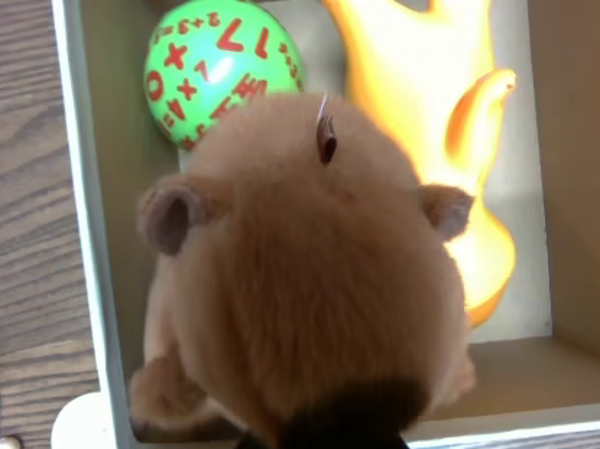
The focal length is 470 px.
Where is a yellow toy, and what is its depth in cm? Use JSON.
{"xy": [430, 87], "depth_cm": 17.3}
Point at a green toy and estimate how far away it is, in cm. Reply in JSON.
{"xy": [224, 57], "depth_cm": 16.9}
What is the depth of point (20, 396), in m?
0.241
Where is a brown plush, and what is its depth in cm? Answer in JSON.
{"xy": [307, 325], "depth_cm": 7.7}
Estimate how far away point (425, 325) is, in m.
0.081
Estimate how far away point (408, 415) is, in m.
0.079
